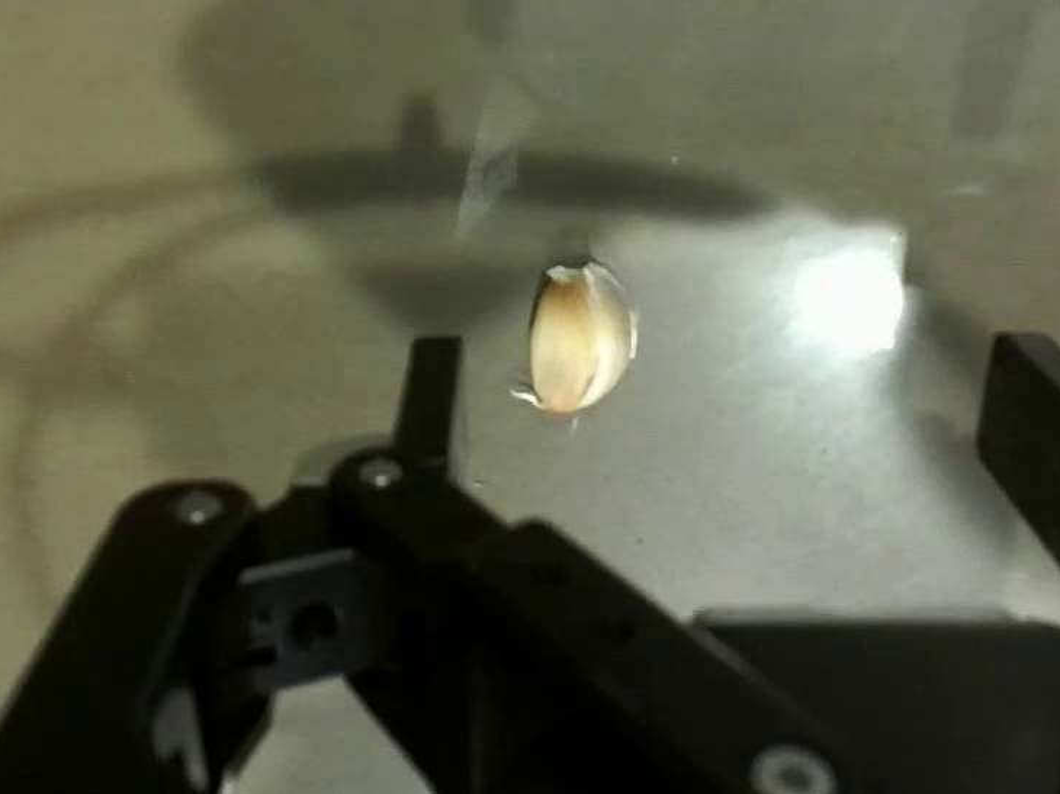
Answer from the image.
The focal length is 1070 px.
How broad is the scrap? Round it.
2 centimetres
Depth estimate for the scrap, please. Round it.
21 centimetres
